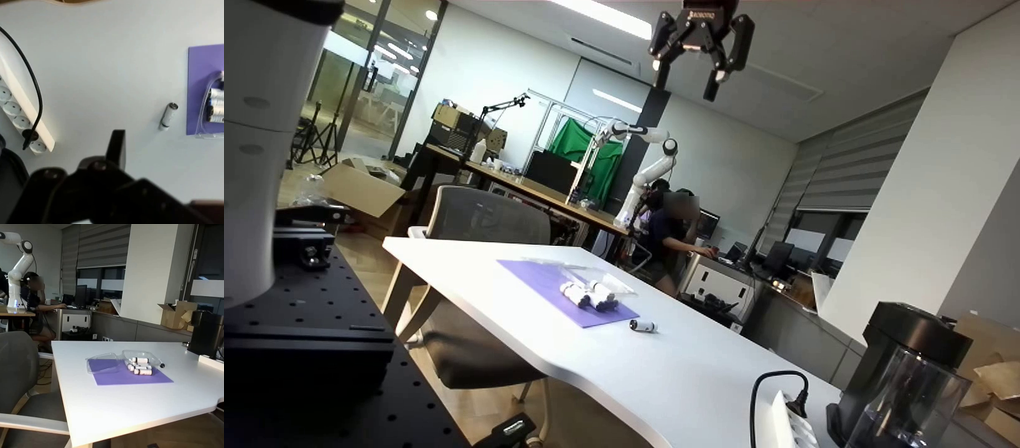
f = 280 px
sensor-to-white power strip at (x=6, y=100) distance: 665 mm
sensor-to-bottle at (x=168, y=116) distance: 673 mm
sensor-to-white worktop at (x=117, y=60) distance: 620 mm
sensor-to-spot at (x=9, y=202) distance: 757 mm
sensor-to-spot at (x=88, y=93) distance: 675 mm
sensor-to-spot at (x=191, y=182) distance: 847 mm
